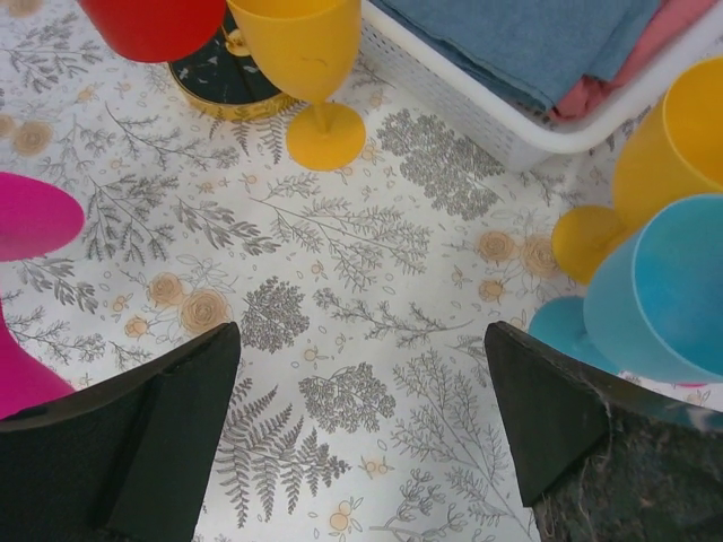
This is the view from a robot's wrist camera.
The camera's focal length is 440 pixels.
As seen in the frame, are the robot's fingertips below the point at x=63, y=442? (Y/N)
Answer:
N.
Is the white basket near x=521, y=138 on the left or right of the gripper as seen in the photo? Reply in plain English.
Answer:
In the photo, the white basket is found to the right of the gripper.
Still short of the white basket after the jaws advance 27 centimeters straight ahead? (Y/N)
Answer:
N
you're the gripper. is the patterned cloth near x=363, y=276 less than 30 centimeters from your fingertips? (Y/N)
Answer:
Y
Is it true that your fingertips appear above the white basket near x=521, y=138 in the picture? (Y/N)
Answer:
N.
